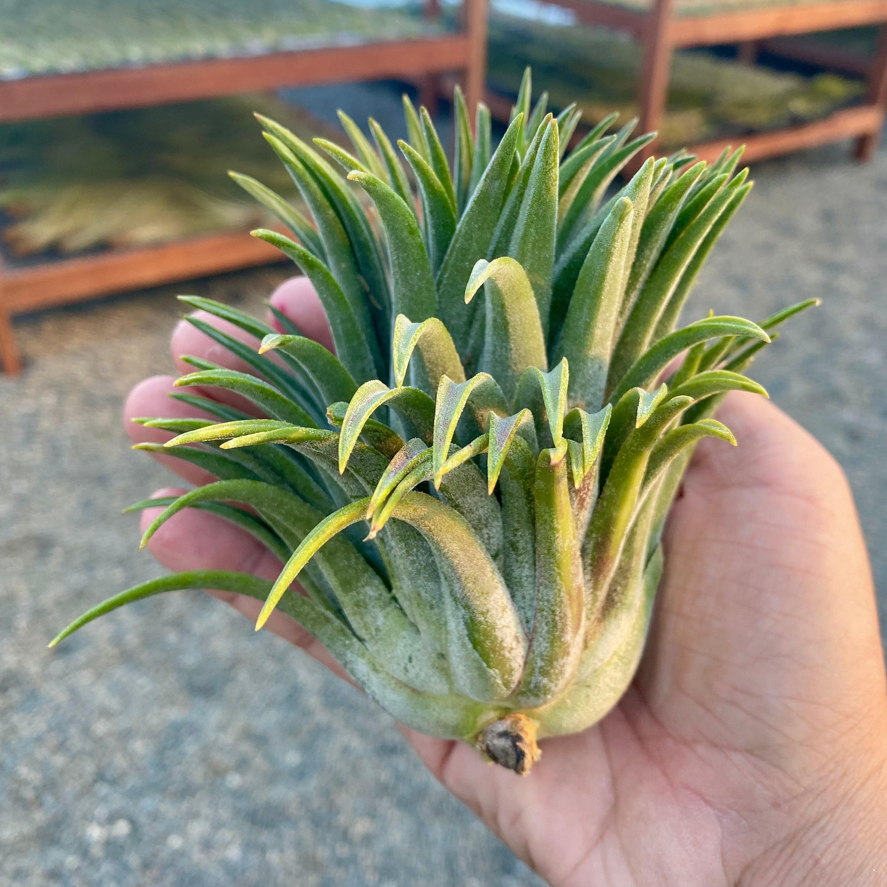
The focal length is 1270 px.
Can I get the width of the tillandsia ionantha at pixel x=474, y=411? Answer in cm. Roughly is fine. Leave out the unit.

11

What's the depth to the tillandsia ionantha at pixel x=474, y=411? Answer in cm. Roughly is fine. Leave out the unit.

21

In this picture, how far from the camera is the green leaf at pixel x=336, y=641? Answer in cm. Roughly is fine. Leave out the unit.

23

